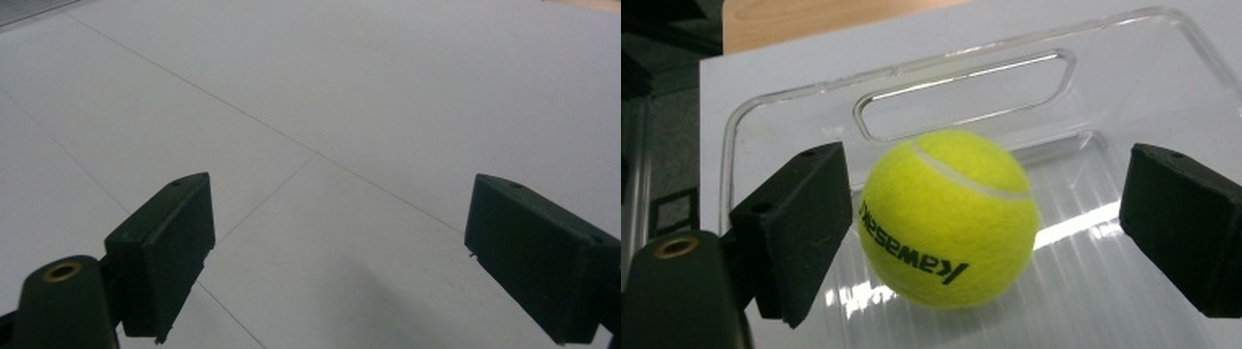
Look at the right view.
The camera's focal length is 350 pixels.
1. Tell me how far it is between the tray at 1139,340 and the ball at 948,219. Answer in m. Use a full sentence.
A straight line from the tray at 1139,340 to the ball at 948,219 would be 0.107m long.
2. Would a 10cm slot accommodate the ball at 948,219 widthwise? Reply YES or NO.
YES
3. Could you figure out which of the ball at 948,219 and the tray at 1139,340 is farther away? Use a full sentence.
Of the two, the ball at 948,219 and the tray at 1139,340, the farther is the tray.
